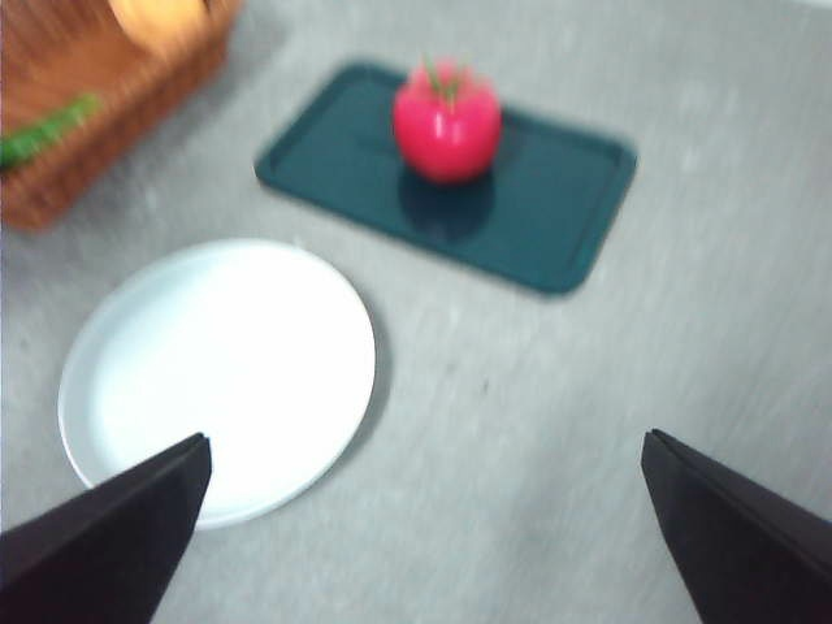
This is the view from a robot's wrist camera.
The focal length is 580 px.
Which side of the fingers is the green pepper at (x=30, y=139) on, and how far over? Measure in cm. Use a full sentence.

Measured left/right from the fingertips, the green pepper at (x=30, y=139) sits 28.9 centimetres to the left.

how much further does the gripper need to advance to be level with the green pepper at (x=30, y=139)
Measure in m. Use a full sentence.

For the fingertips to be even with the green pepper at (x=30, y=139), the arm must advance 0.342 metres.

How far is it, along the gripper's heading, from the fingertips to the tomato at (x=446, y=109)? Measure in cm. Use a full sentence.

Looking down the gripper's axis, the fingertips are behind the tomato at (x=446, y=109) by 31.0 centimetres.

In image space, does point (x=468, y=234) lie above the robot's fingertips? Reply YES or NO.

YES.

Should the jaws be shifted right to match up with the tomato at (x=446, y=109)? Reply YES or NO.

YES

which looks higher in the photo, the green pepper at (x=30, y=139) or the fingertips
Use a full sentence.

The green pepper at (x=30, y=139) is higher in the photo.

